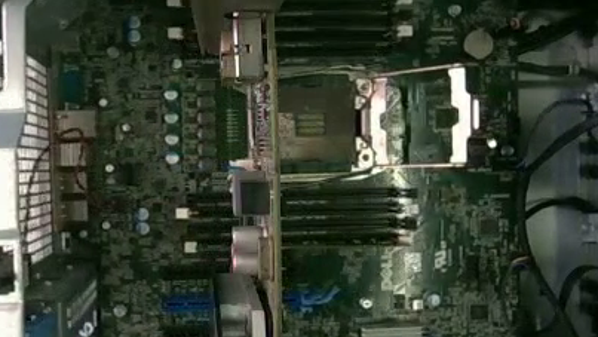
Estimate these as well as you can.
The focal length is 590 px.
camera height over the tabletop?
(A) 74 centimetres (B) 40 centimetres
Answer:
B
